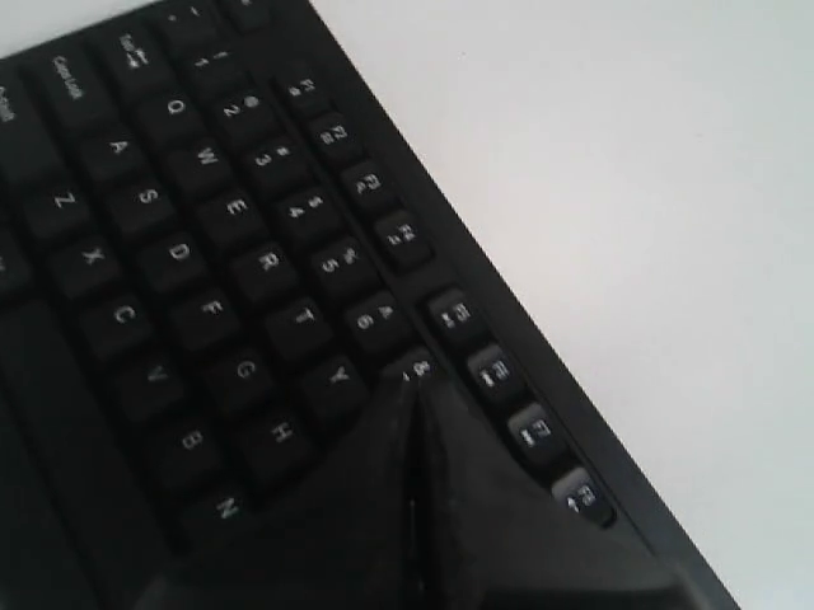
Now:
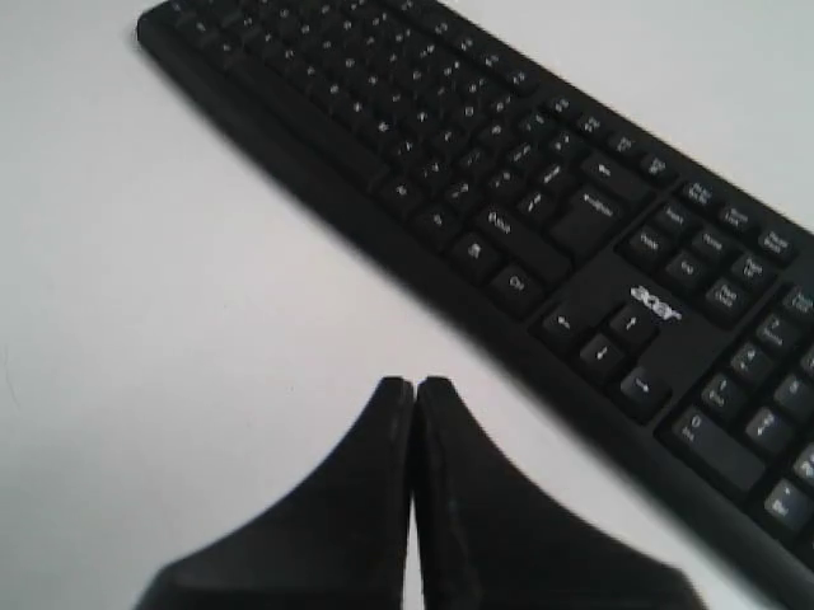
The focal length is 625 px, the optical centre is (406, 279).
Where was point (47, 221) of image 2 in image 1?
out of view
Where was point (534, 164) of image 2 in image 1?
out of view
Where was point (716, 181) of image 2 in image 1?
out of view
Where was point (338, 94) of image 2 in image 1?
[206, 467]
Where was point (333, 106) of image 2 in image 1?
[186, 502]
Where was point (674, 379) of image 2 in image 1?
out of view
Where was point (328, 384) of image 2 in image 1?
out of view
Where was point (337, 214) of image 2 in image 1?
out of view
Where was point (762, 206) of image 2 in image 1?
out of view
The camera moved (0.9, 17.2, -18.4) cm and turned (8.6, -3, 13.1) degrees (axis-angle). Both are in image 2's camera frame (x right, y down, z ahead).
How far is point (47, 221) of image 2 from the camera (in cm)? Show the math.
In image 1: out of view, so can't triangulate
Depth by eye ≈ 30.9 cm
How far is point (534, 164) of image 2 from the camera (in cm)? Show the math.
In image 1: out of view, so can't triangulate
Depth by eye ≈ 29.7 cm
